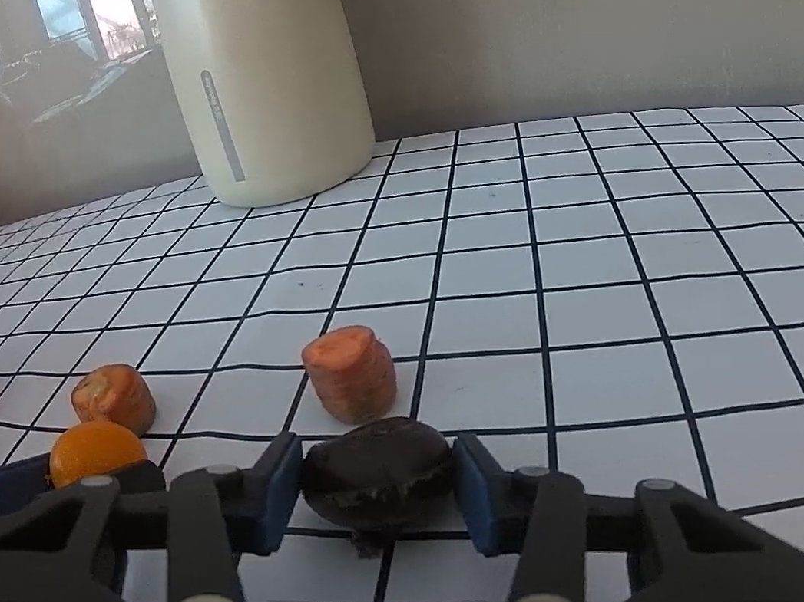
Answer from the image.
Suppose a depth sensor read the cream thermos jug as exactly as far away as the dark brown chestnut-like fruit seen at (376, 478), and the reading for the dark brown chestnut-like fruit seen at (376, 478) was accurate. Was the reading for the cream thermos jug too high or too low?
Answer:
too low
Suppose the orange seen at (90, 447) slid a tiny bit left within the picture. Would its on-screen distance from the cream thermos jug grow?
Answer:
yes
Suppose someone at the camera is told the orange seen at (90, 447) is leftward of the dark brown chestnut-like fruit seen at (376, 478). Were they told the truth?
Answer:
yes
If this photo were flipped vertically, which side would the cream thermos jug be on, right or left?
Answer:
left
